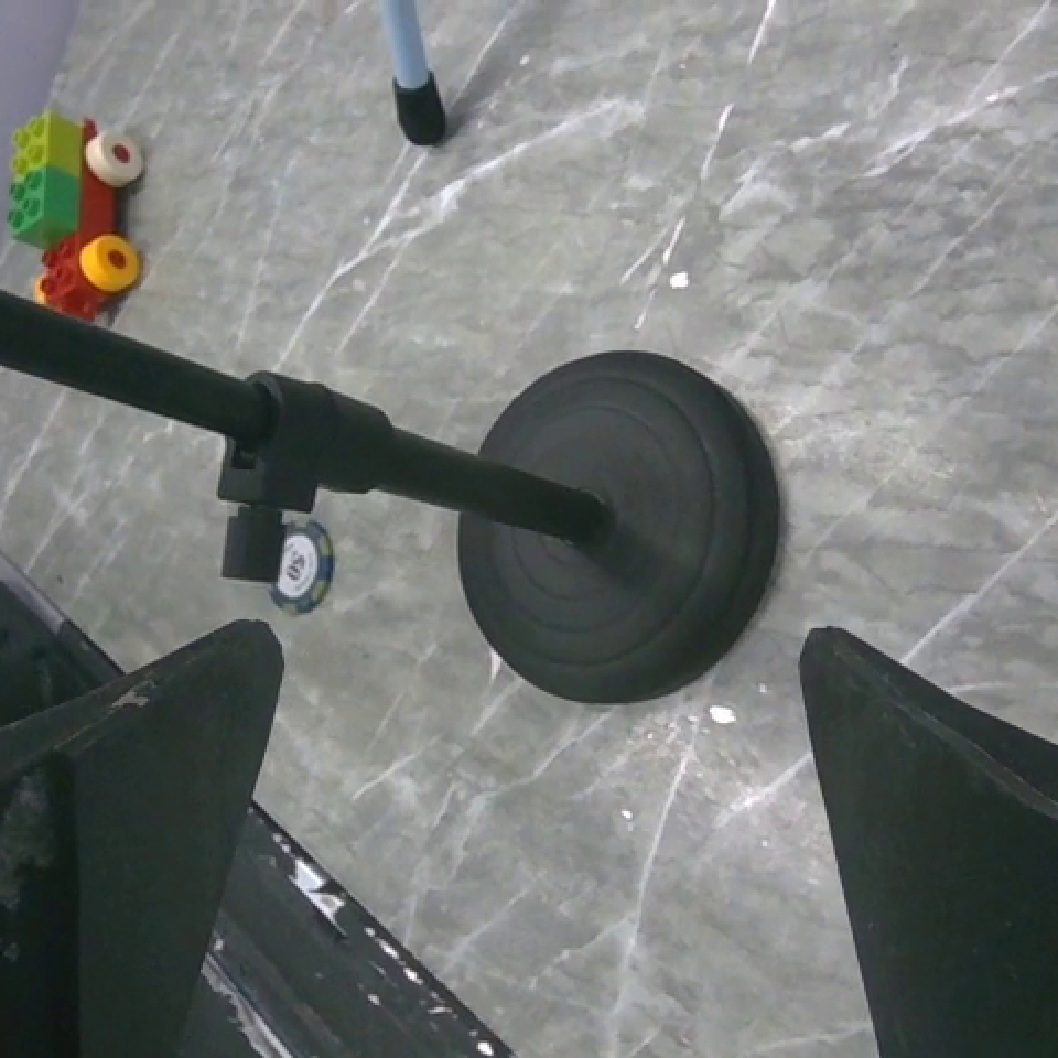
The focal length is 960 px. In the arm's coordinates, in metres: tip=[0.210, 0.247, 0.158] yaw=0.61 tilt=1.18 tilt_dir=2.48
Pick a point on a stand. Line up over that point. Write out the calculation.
Stand: at (613, 494)
Spot straight below the gripper: (860, 681)
Gap right in the picture ≈ -0.069 m
Gap up in the picture ≈ 0.060 m
Picture right, in the arm's axes = (cos(yaw), sin(yaw)) = (cos(0.61), sin(0.61)) = (0.820, 0.573)
Picture up, in the arm's axes = (-sin(yaw), cos(yaw)) = (-0.573, 0.820)
Move = gap right × picture right + gap up × picture up = -0.069 × (0.820, 0.573) + 0.060 × (-0.573, 0.820) = (-0.091, 0.010) m
New position = tip + move = (0.210, 0.247) + (-0.091, 0.010) = (0.119, 0.257) m
Length of the move = √((-0.091)² + 0.010²) = 0.092 m
Lined up to begin with (within 0.02 m)? 0.092 ≥ 0.02, so no
